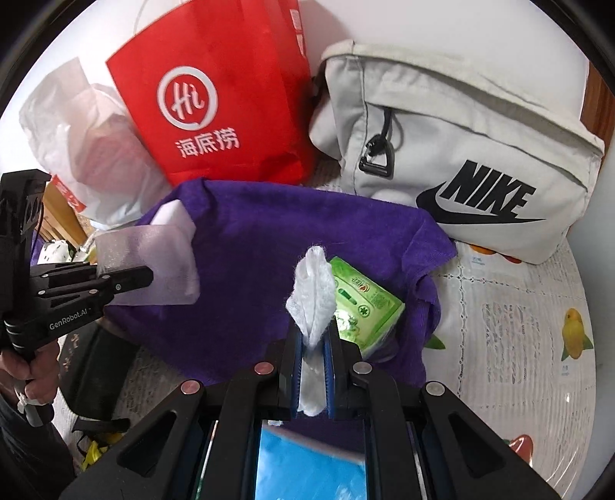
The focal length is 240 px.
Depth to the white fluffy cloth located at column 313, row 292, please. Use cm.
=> 11.2 centimeters
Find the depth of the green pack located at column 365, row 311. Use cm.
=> 16.6 centimeters
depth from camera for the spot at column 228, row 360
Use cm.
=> 18.2 centimeters
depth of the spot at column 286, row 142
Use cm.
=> 23.5 centimeters
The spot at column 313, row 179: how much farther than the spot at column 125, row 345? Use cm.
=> 13.4 centimeters
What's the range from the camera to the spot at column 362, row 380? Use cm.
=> 7.1 centimeters
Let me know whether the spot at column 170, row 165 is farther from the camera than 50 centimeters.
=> no
